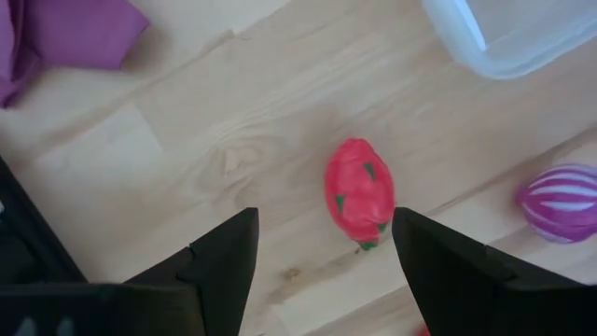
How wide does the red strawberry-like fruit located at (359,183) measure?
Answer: 4.8cm
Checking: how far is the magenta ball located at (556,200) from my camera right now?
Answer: 19.3cm
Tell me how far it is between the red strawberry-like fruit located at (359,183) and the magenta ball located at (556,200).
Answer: 12.9cm
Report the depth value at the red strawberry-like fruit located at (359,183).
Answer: 18.9cm
